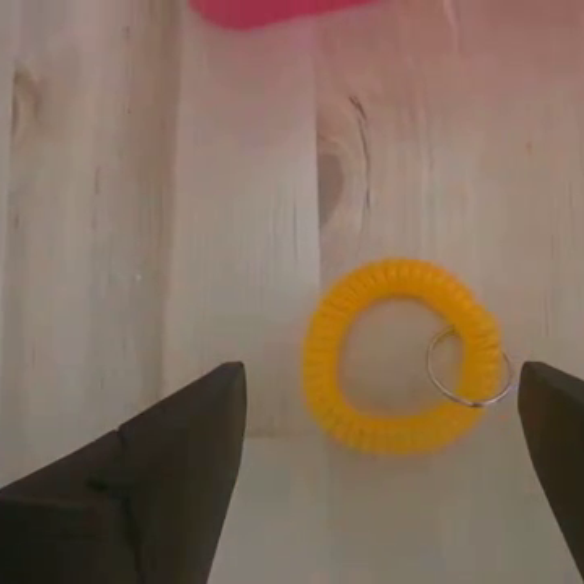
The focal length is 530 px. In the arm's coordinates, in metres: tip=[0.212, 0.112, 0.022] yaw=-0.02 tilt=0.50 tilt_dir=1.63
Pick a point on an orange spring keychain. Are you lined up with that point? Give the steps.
Orange spring keychain: at (390, 352)
Where the gripper would land: (381, 382)
Gap right in the image: about 0.003 m
Gap up in the image: about 0.008 m
Image right, in the arm's axes = (cos(yaw), sin(yaw)) = (cos(-0.02), sin(-0.02)) = (1.000, -0.020)
Image up, in the arm's axes = (-sin(yaw), cos(yaw)) = (0.020, 1.000)
Move = gap right * image right + gap up * image up = 0.003 * (1.000, -0.020) + 0.008 * (0.020, 1.000) = (0.003, 0.008) m
Goal = tip + move = (0.212, 0.112) + (0.003, 0.008) = (0.215, 0.120) m
Length of the move = sqrt(0.003^2 + 0.008^2) = 0.009 m
Lined up (within 0.02 m)? 0.009 < 0.02, so yes
